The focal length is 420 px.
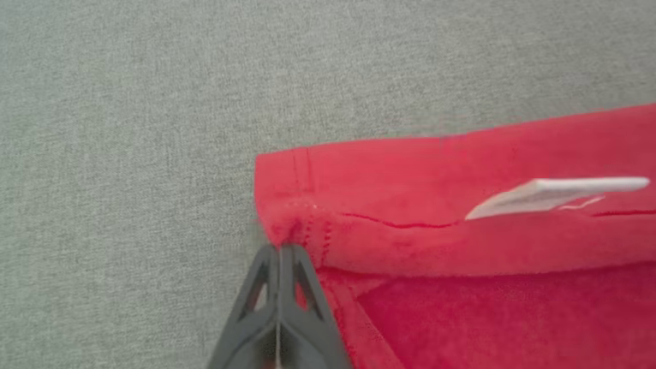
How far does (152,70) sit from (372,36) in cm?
10.8

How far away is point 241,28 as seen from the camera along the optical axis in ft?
0.693

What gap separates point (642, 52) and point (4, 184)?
29.3 centimetres

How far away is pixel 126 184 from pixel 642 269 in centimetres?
19.5

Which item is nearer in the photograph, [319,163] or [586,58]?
[319,163]

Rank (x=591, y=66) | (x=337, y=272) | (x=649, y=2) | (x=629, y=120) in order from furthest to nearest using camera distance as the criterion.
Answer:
(x=649, y=2)
(x=591, y=66)
(x=629, y=120)
(x=337, y=272)

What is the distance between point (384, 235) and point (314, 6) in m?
0.141

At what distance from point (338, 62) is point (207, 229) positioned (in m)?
0.099

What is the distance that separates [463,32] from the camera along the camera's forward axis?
0.679 ft

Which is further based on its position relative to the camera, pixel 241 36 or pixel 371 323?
pixel 241 36

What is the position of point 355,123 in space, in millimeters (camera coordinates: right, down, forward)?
(11, -25, 181)

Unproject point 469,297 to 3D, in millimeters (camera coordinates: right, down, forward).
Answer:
(48, 39, 145)

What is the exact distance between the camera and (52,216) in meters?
0.161

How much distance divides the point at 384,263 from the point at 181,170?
0.306ft

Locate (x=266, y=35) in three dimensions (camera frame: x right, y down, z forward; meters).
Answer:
(-0.031, -0.073, 0.208)

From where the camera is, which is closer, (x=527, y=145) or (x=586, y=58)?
(x=527, y=145)

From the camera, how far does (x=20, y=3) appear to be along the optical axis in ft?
0.779

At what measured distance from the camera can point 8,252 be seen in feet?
0.505

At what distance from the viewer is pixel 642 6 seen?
0.218m

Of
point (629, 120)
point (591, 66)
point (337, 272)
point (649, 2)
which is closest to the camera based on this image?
point (337, 272)

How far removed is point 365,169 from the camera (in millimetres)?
143

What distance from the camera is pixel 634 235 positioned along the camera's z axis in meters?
0.142

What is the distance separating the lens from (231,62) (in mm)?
199
